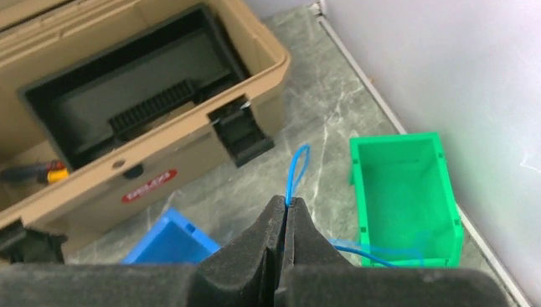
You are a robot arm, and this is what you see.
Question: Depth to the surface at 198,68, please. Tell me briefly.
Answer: Somewhere near 57.1 centimeters.

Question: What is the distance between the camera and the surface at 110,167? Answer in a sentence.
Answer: It's roughly 39.0 centimeters from the lens.

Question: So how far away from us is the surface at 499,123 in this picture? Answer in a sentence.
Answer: Its depth is about 39.3 centimeters.

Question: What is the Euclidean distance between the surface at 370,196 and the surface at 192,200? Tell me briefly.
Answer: Straight line: 26.3 centimeters.

